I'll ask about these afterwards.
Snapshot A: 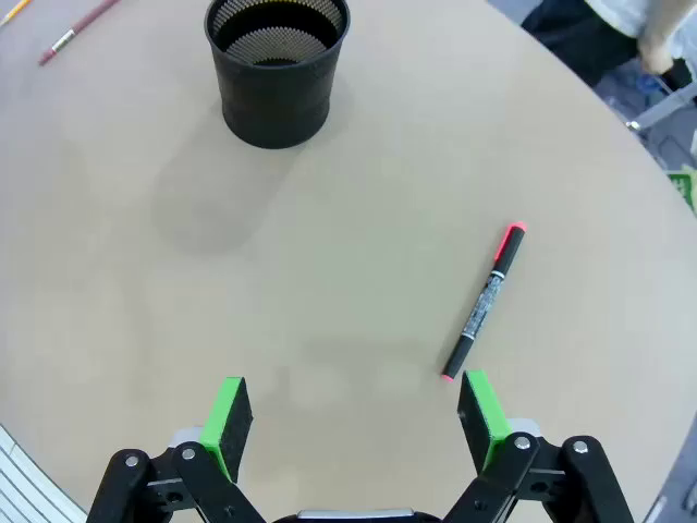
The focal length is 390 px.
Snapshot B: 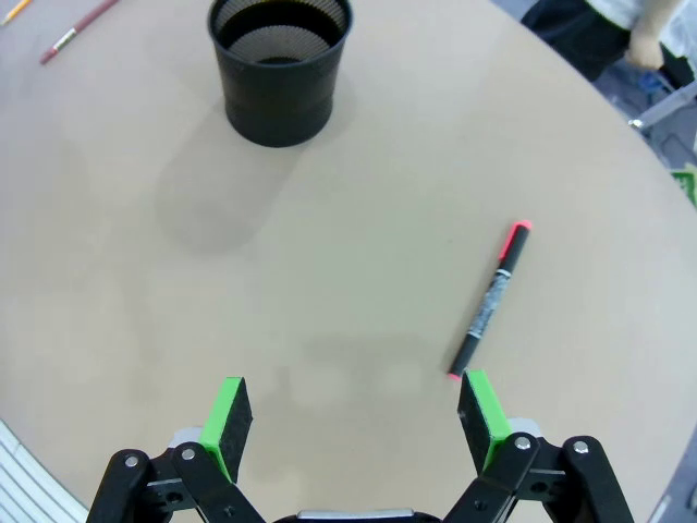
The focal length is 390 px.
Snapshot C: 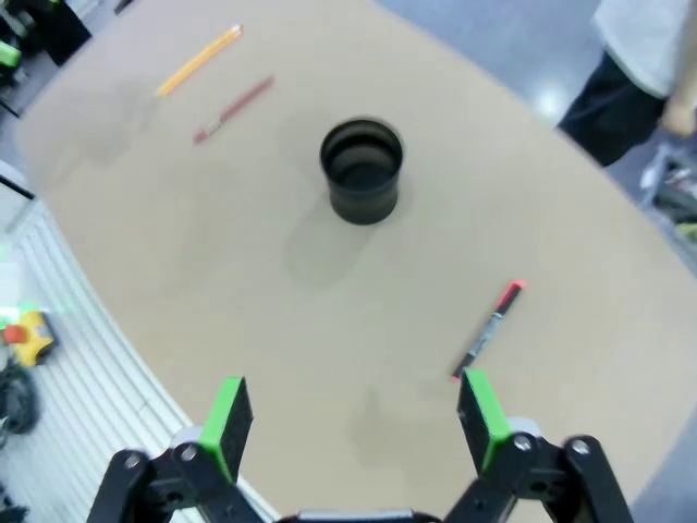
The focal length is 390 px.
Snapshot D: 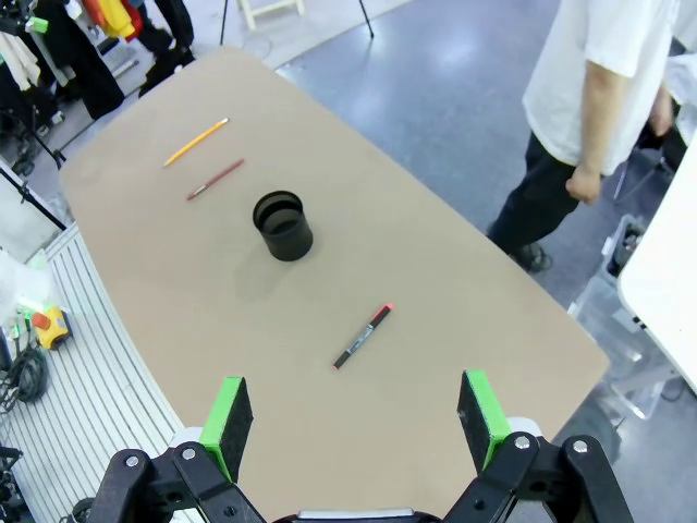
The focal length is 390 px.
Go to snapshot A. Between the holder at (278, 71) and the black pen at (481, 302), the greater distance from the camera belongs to the black pen.
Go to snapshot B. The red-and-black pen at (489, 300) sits 27.5 centimeters from the camera.
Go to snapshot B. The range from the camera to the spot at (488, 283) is 28.5 centimeters.
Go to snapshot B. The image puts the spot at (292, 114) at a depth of 23.6 centimeters.
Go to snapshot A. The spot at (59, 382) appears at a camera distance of 22.7 centimeters.
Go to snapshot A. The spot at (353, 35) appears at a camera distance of 30.2 centimeters.
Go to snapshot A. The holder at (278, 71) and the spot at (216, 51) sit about 3.8 centimeters from each other.
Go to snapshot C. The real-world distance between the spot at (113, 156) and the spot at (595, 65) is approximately 209.1 centimeters.
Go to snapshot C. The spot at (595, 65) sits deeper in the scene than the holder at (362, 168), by 106.9 centimeters.
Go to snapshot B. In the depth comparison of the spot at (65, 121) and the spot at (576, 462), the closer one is the spot at (576, 462).
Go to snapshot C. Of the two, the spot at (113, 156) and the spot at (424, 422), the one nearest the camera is the spot at (424, 422).
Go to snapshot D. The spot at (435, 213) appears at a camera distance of 69.4 centimeters.
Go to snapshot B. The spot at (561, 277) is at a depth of 29.5 centimeters.
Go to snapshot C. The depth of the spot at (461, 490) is 39.3 centimeters.
